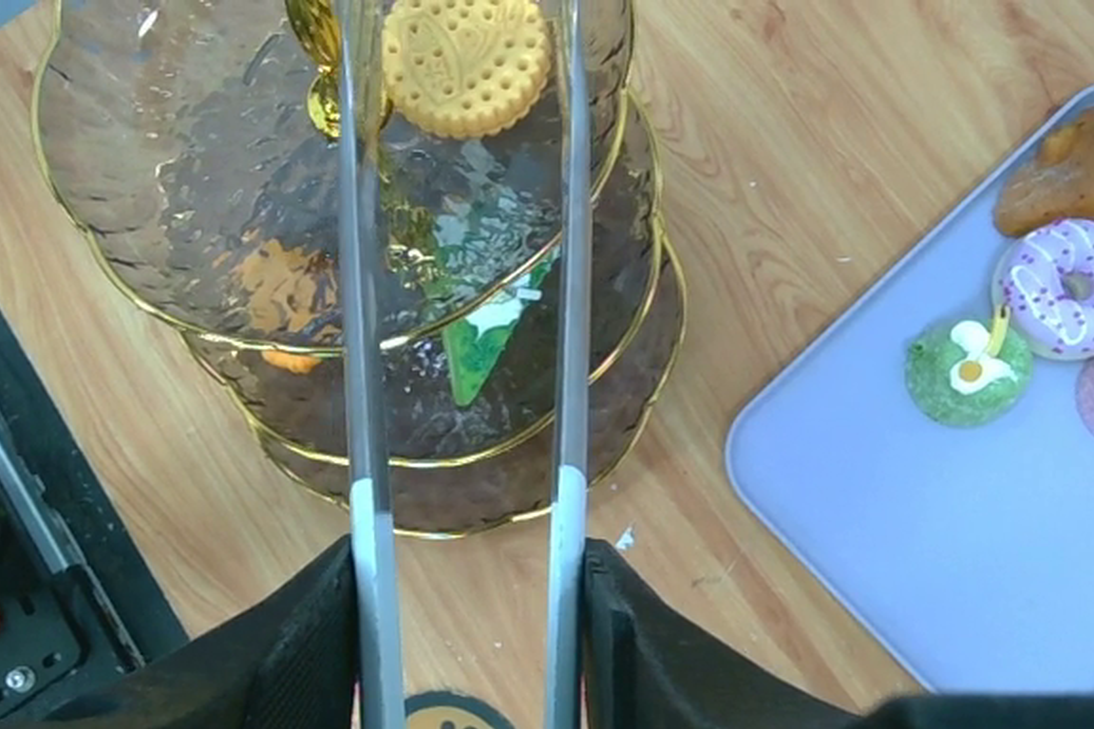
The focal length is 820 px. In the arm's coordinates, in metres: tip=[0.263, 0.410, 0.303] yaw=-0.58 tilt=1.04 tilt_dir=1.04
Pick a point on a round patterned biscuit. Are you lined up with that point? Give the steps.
Round patterned biscuit: pixel (464, 46)
Where the gripper would land if lowered vertically: (545, 580)
Gap right in the picture: about -0.009 m
Gap up in the picture: about 0.131 m
Picture right, in the arm's axes = (cos(yaw), sin(yaw)) = (cos(-0.58), sin(-0.58)) = (0.836, -0.548)
Picture up, in the arm's axes = (-sin(yaw), cos(yaw)) = (0.548, 0.836)
Move = gap right * picture right + gap up * picture up = -0.009 * (0.836, -0.548) + 0.131 * (0.548, 0.836) = (0.064, 0.114) m
Target = tip + move = (0.263, 0.410) + (0.064, 0.114) = (0.327, 0.524) m
Distance to move = sqrt(0.064^2 + 0.114^2) = 0.131 m
Lined up (within 0.02 m)? 0.131 >= 0.02, so no
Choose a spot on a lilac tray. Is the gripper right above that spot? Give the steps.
Lilac tray: pixel (1028, 555)
Where the gripper would land if lowered vertically: (545, 580)
Gap right in the picture: about 0.242 m
Gap up in the picture: about 0.012 m
Picture right, in the arm's axes = (cos(yaw), sin(yaw)) = (cos(-0.58), sin(-0.58)) = (0.836, -0.548)
Picture up, in the arm's axes = (-sin(yaw), cos(yaw)) = (0.548, 0.836)
Move = gap right * picture right + gap up * picture up = 0.242 * (0.836, -0.548) + 0.012 * (0.548, 0.836) = (0.209, -0.123) m
Target = tip + move = (0.263, 0.410) + (0.209, -0.123) = (0.472, 0.287) m
Distance to move = sqrt(0.209^2 + (-0.123)^2) = 0.243 m
Lined up (within 0.02 m)? 0.243 >= 0.02, so no
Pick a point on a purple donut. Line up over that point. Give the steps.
Purple donut: pixel (1072, 270)
Where the gripper would land if lowered vertically: (545, 580)
Gap right in the picture: about 0.259 m
Gap up in the picture: about 0.147 m
Picture right, in the arm's axes = (cos(yaw), sin(yaw)) = (cos(-0.58), sin(-0.58)) = (0.836, -0.548)
Picture up, in the arm's axes = (-sin(yaw), cos(yaw)) = (0.548, 0.836)
Move = gap right * picture right + gap up * picture up = 0.259 * (0.836, -0.548) + 0.147 * (0.548, 0.836) = (0.297, -0.019) m
Target = tip + move = (0.263, 0.410) + (0.297, -0.019) = (0.560, 0.391) m
Distance to move = sqrt(0.297^2 + (-0.019)^2) = 0.298 m
Already lined up (within 0.02 m)? 0.298 >= 0.02, so no
